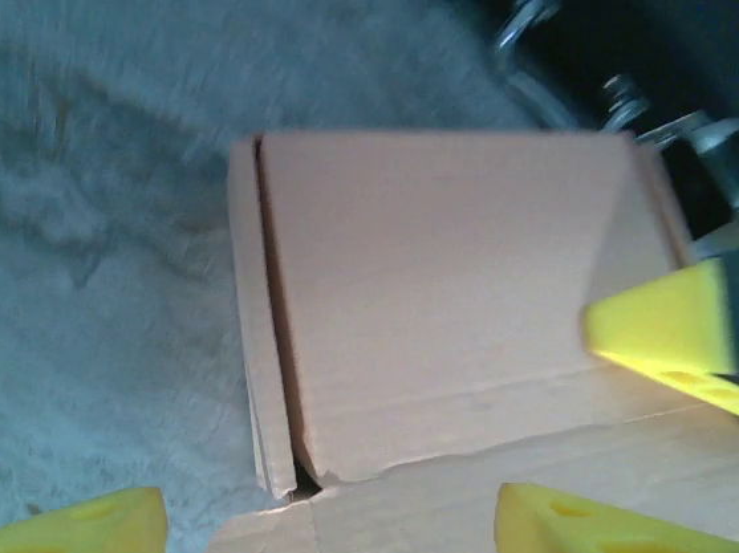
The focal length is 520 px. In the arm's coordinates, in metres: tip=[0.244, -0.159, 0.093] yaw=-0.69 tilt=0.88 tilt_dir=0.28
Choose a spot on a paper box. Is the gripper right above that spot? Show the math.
Paper box: pixel (447, 305)
Spot straight below the gripper: (178, 486)
Offset right in the picture ≈ 0.060 m
Offset up in the picture ≈ 0.053 m
Picture right, in the arm's axes = (cos(yaw), sin(yaw)) = (cos(-0.69), sin(-0.69)) = (0.771, -0.637)
Picture up, in the arm's axes = (-sin(yaw), cos(yaw)) = (0.637, 0.771)
Move = offset right · picture right + offset up · picture up = 0.060 · (0.771, -0.637) + 0.053 · (0.637, 0.771) = (0.080, 0.003) m
Target = tip + move = (0.244, -0.159) + (0.080, 0.003) = (0.324, -0.156) m
Length of the move = √(0.080² + 0.003²) = 0.080 m
Lined up (within 0.02 m)? 0.080 ≥ 0.02, so no
